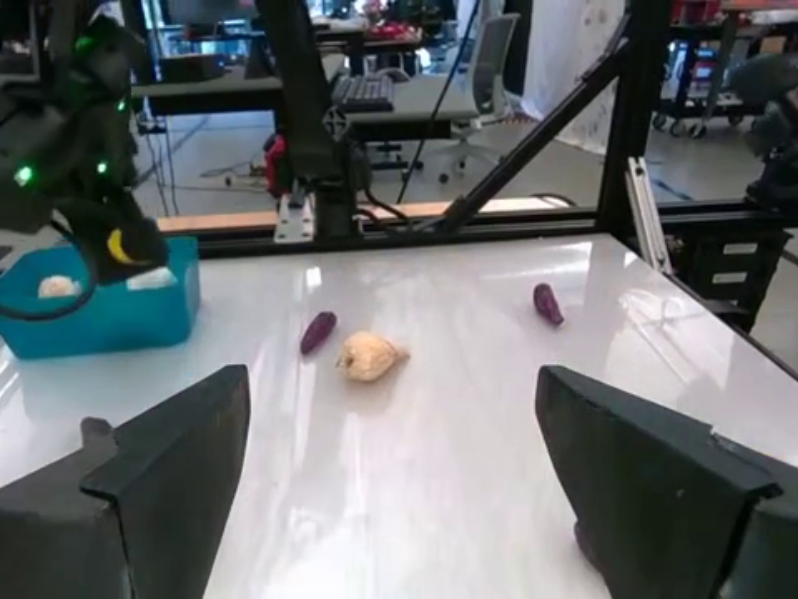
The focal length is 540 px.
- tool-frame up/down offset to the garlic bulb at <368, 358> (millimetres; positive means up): -137
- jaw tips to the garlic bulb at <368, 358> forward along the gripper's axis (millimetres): 305
